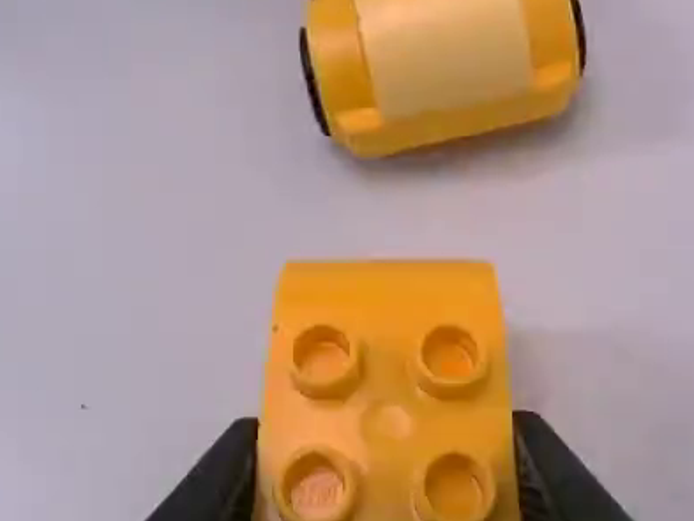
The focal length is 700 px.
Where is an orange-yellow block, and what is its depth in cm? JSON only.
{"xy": [387, 488], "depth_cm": 8.1}
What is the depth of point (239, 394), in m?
0.139
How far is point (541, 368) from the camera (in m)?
0.130
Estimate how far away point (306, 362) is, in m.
0.092
